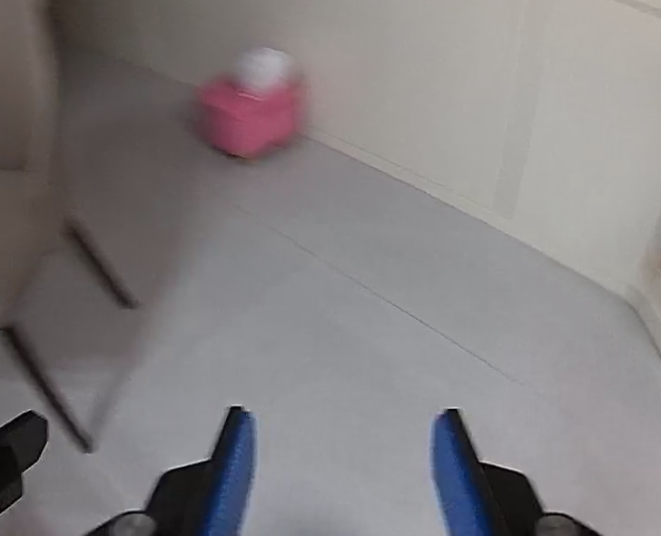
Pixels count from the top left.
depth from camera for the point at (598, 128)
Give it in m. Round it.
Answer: 1.15 m
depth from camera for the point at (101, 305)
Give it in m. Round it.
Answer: 1.37 m
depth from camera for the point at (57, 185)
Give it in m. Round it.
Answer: 0.92 m
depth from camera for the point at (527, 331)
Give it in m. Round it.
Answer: 1.26 m
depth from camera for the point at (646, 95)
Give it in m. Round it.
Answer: 1.02 m
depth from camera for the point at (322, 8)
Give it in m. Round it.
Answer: 1.54 m
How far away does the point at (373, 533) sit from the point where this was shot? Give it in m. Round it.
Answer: 0.93 m
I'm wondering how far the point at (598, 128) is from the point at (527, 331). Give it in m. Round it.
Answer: 0.51 m
